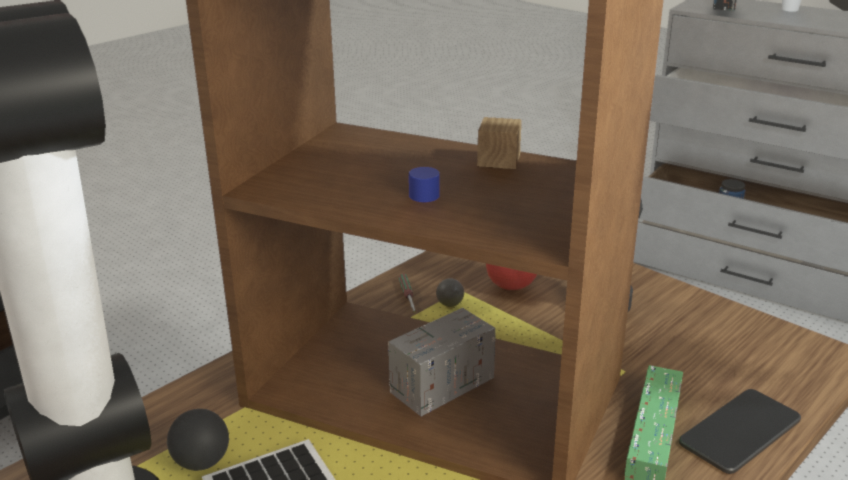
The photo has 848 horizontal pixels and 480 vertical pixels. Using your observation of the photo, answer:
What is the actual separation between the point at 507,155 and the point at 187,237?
230.2cm

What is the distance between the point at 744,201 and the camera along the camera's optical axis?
8.664 ft

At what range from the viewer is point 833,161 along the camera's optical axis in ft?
8.473

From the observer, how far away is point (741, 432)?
3.528 ft

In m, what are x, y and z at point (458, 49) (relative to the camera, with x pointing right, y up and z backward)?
(0.202, 1.118, -5.232)

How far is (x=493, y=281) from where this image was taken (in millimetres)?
1377

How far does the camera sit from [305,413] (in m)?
1.104

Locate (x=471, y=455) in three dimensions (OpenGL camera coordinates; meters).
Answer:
(0.055, -0.250, -1.034)

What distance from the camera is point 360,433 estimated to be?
3.510 ft

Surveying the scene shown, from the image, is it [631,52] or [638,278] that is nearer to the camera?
[631,52]

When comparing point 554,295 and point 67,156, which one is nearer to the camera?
point 67,156

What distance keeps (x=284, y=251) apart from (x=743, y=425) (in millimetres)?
609

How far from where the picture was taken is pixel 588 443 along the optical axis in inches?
41.49

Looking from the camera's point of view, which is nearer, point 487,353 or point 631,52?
point 631,52

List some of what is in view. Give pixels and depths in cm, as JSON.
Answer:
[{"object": "phone", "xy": [739, 430], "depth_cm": 107.9}, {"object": "screwdriver", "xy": [407, 289], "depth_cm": 136.5}]

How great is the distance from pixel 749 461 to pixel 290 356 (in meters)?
0.594

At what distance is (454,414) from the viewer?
3.608 feet

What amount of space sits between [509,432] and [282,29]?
21.56 inches
